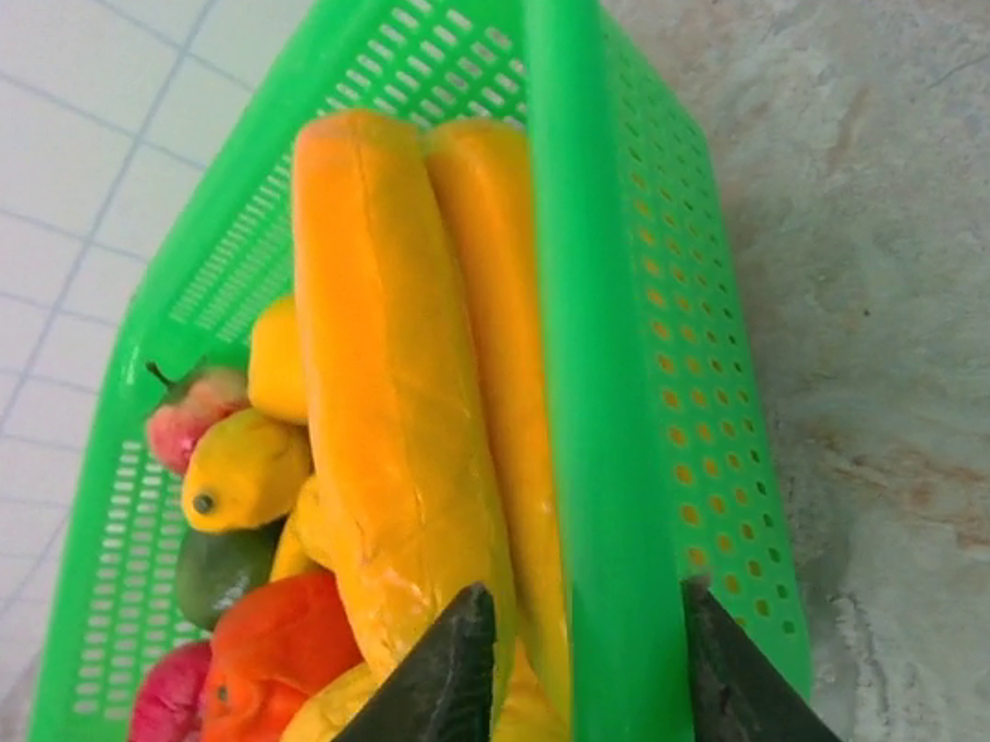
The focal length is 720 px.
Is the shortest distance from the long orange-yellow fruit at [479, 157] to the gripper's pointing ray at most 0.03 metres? No
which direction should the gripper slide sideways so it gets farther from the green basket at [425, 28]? Right
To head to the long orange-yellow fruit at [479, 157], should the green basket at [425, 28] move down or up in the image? Down
